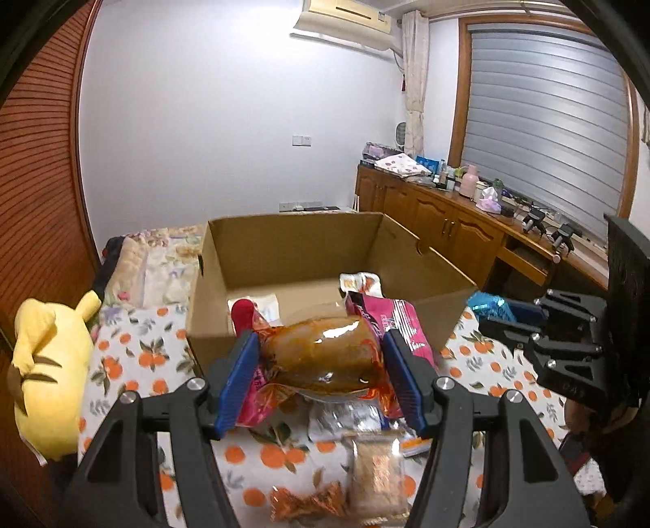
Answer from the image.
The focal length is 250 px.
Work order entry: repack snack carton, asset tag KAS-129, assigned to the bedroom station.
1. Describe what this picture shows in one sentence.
A black gripper with blue pads holds a brown packaged item in front of an open cardboard box on an orange-patterned cloth, in a room with a yellow plush toy and a wooden cabinet.
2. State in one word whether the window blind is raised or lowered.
Lowered
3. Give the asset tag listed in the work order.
KAS-129
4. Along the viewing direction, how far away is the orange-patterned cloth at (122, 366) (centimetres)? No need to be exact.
Estimated at 23 cm.
